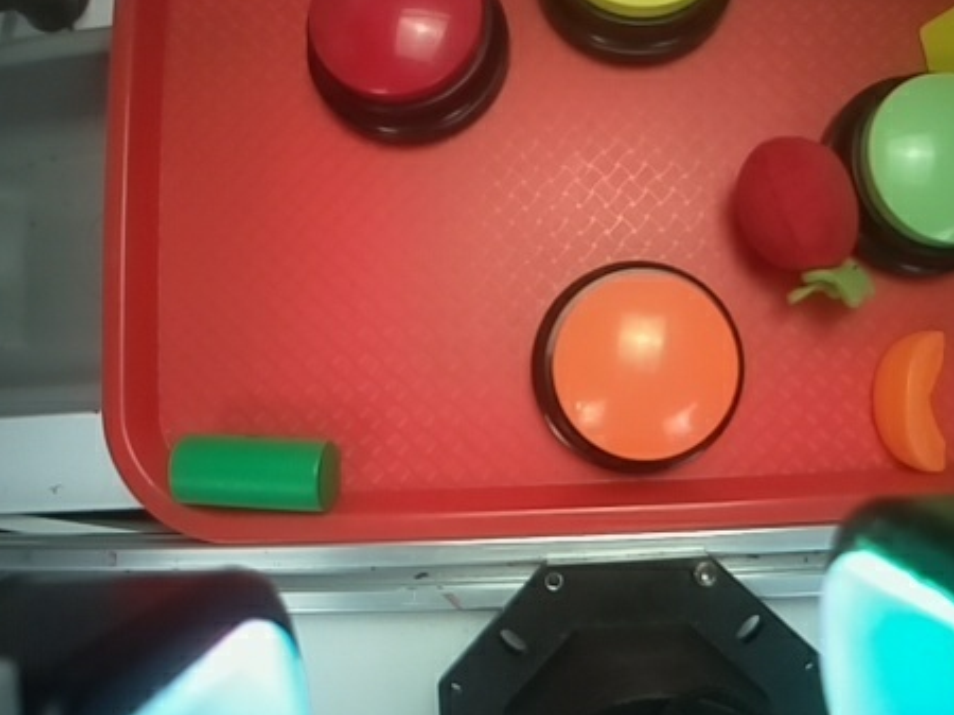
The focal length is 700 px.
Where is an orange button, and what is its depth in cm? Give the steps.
Pixel: (645, 365)
Endpoints: (533, 367), (743, 367)
Span in the image = 743 - 533 = 210 px
Actual span ≈ 8.1 cm
Depth = focal length × actual span / span in the image = 700 × 8.1 / 210 = 27.0 cm
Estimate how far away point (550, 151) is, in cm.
30.4
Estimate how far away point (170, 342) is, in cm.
29.7
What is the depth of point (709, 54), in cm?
30.8
